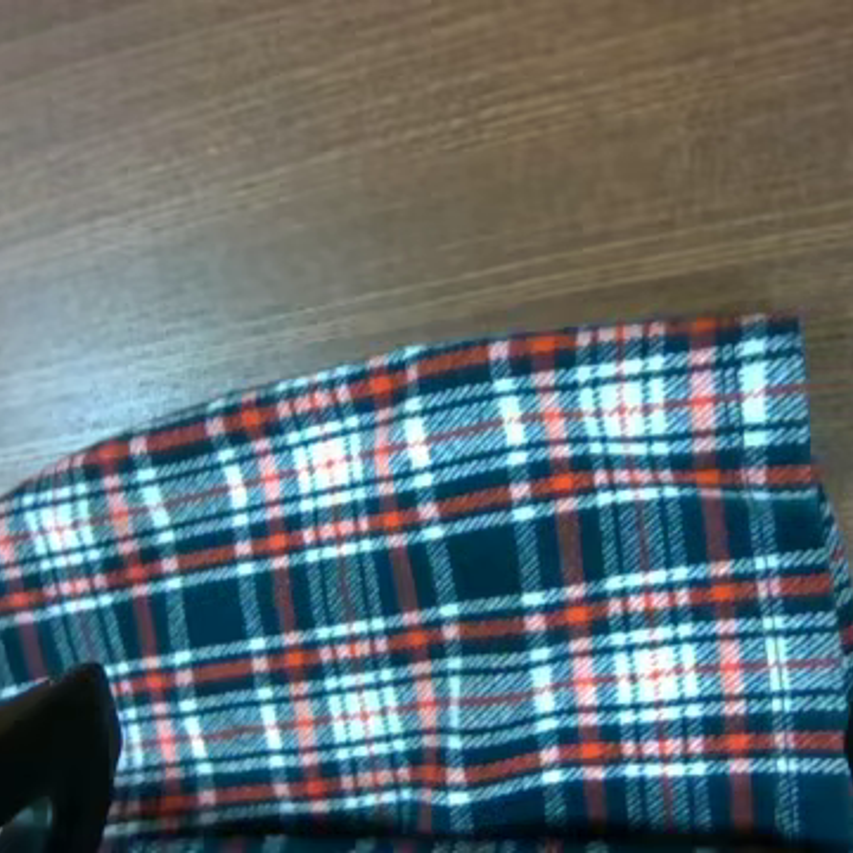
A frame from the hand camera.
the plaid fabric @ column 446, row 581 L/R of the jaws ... Left.
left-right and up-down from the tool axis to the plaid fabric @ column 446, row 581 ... Left 1.6 centimeters, down 6.1 centimeters.
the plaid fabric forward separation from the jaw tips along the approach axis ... 10.9 centimeters.
